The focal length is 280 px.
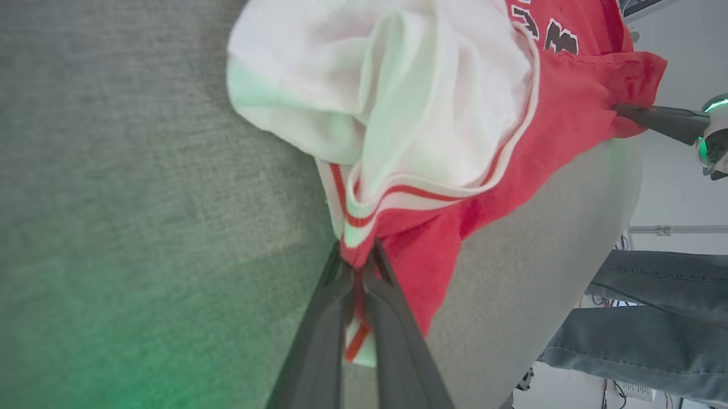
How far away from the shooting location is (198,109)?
88 mm

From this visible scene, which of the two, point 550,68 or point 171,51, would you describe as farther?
point 550,68

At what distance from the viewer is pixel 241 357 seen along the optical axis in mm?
90

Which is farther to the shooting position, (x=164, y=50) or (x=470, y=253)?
(x=470, y=253)

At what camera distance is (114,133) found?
75 mm

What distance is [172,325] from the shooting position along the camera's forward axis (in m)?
0.081

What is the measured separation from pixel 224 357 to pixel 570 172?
28.6cm

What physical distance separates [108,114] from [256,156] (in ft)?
0.135

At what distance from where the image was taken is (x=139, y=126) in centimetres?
7.8

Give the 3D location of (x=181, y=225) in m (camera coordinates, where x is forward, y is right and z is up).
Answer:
(0.083, -0.055, -0.003)

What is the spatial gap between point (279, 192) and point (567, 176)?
0.251 meters

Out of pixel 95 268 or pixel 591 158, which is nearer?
pixel 95 268

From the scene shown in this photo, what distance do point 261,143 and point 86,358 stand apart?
0.080 meters

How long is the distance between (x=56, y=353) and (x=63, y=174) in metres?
0.046

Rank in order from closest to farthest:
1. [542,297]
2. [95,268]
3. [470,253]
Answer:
[95,268] → [470,253] → [542,297]

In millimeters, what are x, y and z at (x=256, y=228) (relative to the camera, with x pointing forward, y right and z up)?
(95, -36, -5)

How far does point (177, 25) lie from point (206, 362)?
10.6 cm

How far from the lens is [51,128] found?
67 mm

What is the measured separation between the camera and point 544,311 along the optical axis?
220 mm

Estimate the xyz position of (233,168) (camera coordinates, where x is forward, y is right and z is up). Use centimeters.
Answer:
(9.3, -4.3, 1.5)

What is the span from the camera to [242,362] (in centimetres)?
9.0

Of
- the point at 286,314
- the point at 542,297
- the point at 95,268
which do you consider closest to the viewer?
the point at 95,268

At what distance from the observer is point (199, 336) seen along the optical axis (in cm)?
8.5
